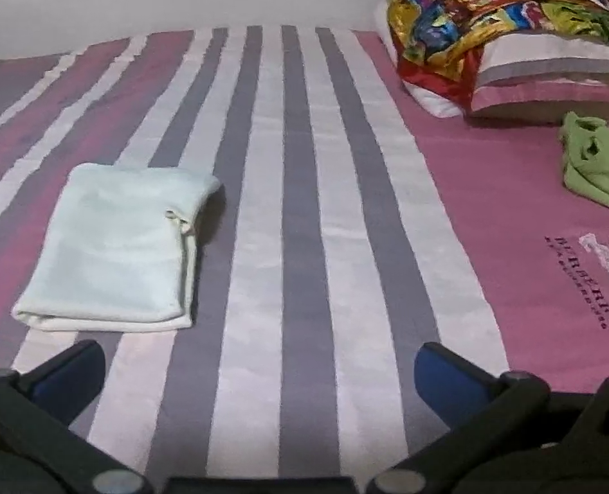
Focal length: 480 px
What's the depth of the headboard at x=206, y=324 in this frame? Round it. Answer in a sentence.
The camera can't see the headboard from here.
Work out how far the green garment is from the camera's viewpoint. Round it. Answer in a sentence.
The range from the camera to the green garment is 0.62m.
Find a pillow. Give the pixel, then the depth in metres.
x=563, y=72, 0.72m
